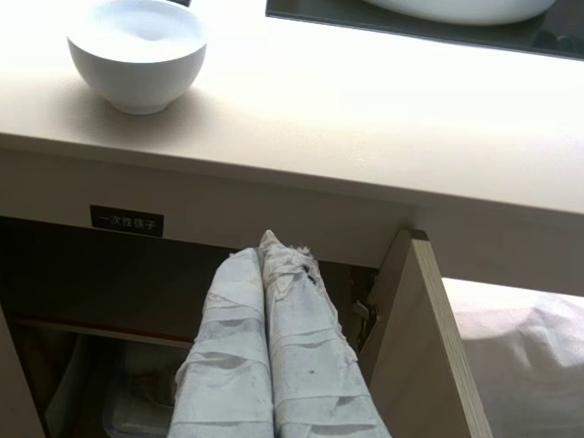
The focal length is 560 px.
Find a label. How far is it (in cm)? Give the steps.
Position in the image: (124, 220)
Edges: (91, 216), (162, 226)
Apparent size = √((162 - 91)² + (226 - 216)²) = 72 px
Physical size ≈ 6.7 cm
Distance = focal length × physical size / apparent size = 560 × 6.7 / 72 = 52.1 cm
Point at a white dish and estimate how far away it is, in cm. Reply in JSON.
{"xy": [139, 35], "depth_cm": 48.5}
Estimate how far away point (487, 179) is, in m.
0.452
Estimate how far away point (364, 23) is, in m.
0.616
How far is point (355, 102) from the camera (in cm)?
50.9
